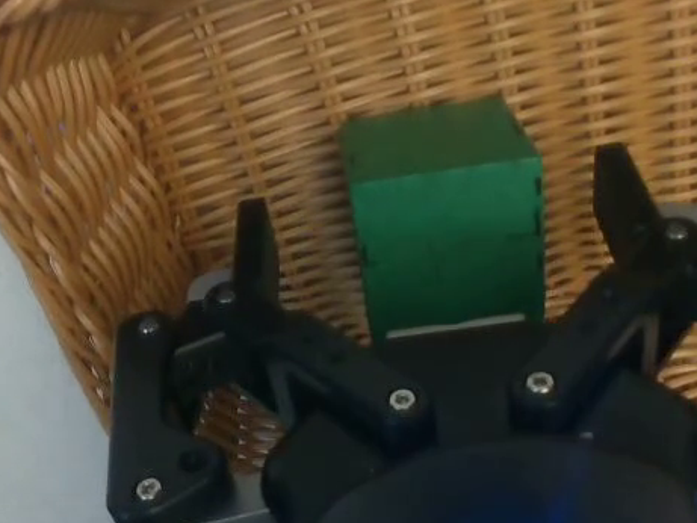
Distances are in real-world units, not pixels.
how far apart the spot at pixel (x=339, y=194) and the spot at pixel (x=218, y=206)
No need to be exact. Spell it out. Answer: Thirty-nine millimetres
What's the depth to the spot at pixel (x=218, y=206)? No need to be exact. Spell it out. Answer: Two hundred ninety-six millimetres
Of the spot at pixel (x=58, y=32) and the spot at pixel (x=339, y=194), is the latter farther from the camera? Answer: Yes
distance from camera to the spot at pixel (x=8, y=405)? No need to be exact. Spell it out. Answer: Three hundred forty-six millimetres
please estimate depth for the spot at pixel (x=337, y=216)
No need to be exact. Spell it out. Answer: Three hundred millimetres
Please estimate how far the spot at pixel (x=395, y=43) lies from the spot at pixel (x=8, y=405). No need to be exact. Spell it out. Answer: One hundred ninety-nine millimetres
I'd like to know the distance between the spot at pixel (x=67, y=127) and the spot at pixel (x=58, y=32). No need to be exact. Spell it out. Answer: Twenty-eight millimetres
